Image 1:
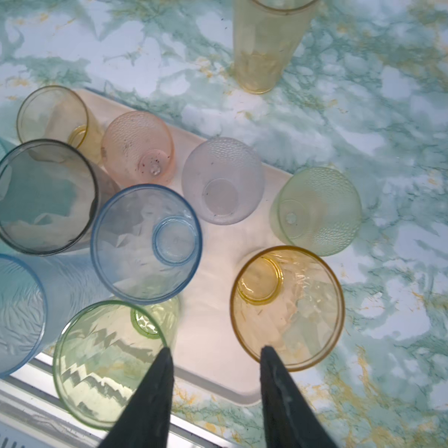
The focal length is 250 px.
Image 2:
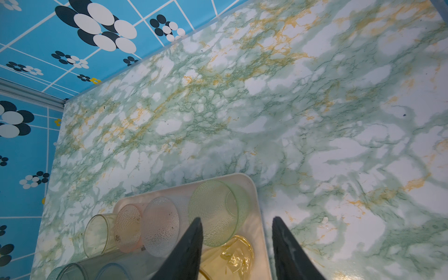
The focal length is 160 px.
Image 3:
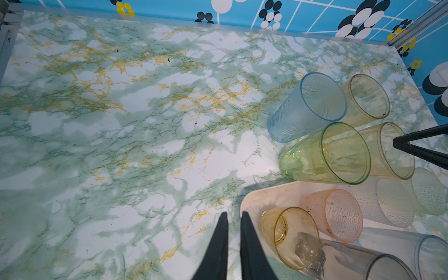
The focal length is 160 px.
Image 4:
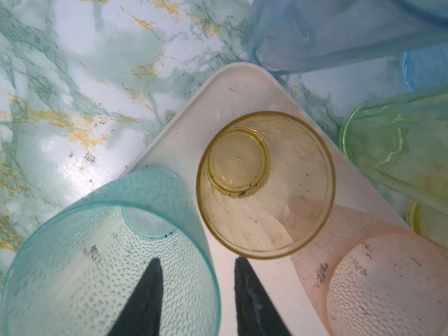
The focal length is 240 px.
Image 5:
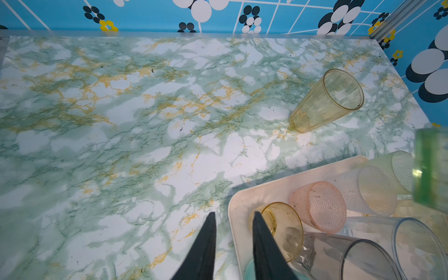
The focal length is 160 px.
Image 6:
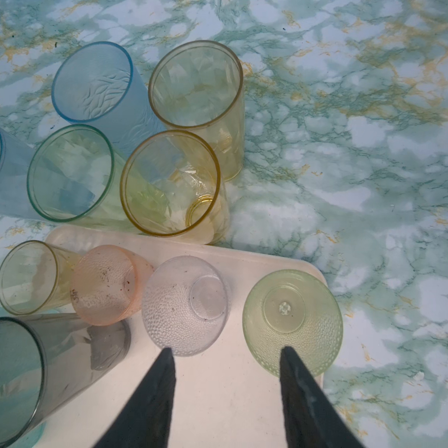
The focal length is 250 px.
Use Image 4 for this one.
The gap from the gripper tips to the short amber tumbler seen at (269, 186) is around 4 inches.
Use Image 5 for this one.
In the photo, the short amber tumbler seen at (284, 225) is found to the right of the gripper.
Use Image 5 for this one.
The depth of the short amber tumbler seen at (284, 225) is 11 inches.
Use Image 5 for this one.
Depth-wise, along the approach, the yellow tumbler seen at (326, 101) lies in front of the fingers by 8 inches.
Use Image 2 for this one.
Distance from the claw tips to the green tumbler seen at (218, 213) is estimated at 5 inches.
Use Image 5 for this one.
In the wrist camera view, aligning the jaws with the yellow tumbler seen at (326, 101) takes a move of 7 inches right and 0 inches up.
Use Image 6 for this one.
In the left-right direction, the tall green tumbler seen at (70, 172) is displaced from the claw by 6 inches left.
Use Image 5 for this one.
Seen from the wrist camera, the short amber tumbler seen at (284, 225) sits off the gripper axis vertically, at 7 inches down.
